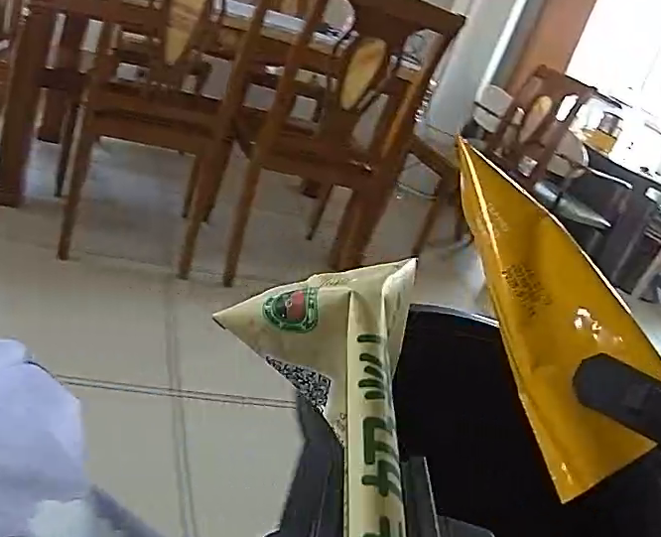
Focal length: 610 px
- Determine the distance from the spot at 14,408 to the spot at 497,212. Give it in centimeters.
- Just about 22.8 cm.
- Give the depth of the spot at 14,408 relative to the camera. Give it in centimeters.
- Around 24.8 cm.
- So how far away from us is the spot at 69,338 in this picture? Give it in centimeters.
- The spot at 69,338 sits about 142.7 cm away.
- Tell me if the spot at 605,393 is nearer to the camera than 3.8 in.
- No.
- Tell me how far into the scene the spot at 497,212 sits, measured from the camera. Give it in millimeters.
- Around 241 mm.
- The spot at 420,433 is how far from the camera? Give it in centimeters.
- 46.0 cm or so.
